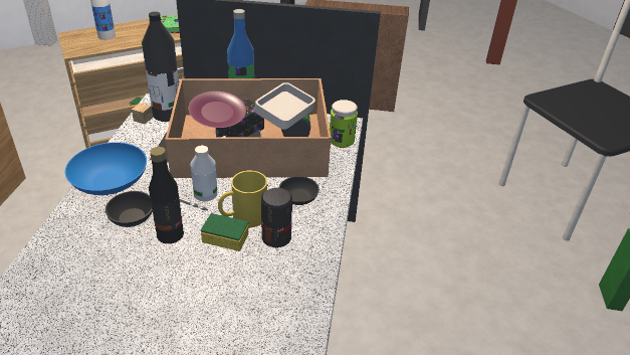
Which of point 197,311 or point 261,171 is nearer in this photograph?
point 197,311

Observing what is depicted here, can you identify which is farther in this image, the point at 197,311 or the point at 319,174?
the point at 319,174

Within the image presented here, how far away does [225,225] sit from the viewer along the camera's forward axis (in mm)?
1200

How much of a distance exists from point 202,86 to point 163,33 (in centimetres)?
18.9

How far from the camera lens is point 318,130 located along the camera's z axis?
157.3 cm

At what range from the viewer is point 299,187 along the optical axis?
53.68 inches

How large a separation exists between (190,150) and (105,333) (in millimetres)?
483

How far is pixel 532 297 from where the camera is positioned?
2109 millimetres

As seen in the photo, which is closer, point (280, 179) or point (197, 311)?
point (197, 311)

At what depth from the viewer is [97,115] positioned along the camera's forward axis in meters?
2.336

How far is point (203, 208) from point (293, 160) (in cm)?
25.4

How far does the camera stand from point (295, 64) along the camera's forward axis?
1955mm

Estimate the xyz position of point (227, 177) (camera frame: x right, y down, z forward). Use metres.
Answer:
(-0.222, 0.000, 1.390)

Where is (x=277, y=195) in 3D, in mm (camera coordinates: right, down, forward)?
(-79, 38, 1160)

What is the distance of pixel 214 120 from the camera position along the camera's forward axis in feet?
4.736

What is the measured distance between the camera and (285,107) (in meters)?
1.490

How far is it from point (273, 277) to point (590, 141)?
1.498 meters

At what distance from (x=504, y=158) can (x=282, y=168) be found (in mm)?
1730

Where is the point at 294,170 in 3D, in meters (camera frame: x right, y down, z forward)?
(-0.052, -0.018, 1.392)

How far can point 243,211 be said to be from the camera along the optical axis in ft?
4.024

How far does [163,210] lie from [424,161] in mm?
1816
